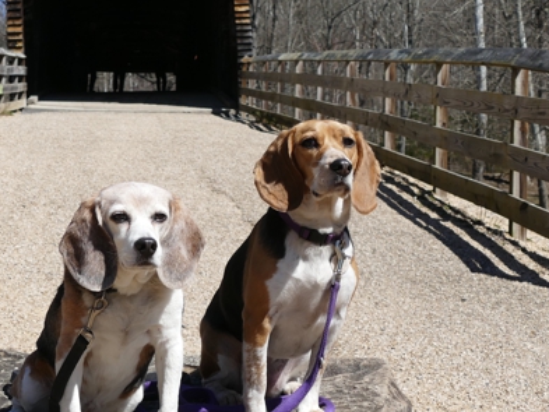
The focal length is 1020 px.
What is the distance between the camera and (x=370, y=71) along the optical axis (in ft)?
120

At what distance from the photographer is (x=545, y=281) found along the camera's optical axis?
7.71m

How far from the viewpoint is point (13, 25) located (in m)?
20.0

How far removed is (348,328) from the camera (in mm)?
6353

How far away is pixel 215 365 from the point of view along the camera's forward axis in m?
3.46

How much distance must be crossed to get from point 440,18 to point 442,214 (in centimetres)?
2319

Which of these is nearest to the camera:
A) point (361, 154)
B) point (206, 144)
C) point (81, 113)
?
point (361, 154)

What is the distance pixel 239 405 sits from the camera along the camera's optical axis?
3.34 metres

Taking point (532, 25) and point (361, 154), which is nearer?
point (361, 154)

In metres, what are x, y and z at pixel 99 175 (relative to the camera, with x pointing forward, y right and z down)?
(10.38, -1.79, -0.31)

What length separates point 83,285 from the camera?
261cm

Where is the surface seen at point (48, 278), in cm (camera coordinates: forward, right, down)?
(700, -156, 51)

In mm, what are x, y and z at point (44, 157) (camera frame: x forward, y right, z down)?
(11545, -2641, -557)

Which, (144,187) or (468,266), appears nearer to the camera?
(144,187)

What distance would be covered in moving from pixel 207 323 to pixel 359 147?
83 cm

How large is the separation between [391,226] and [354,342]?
3.06 metres

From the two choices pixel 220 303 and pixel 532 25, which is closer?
pixel 220 303

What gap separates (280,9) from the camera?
143 ft

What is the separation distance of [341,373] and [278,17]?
40834 millimetres

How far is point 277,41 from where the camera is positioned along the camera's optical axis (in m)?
46.9

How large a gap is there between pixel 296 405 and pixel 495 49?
6.57 meters

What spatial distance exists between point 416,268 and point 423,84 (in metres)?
3.35

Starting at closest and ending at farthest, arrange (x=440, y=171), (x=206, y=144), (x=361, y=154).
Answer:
(x=361, y=154)
(x=440, y=171)
(x=206, y=144)
